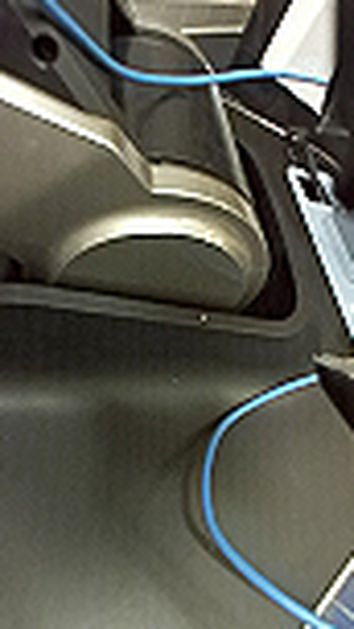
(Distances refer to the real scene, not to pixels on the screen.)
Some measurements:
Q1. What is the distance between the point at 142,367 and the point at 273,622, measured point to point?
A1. 13.4 centimeters

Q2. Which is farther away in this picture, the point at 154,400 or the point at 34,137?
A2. the point at 154,400

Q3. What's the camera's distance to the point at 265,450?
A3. 20.9 centimeters

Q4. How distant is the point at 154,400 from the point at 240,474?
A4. 6.1 centimeters

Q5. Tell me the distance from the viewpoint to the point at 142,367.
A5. 20.7 centimeters

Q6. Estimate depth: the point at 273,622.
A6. 16.4 centimeters

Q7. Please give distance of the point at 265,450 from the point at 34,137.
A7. 18.9 centimeters

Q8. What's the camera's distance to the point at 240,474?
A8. 19.6 centimeters

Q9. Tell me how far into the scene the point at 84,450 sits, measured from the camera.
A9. 18.6 centimeters

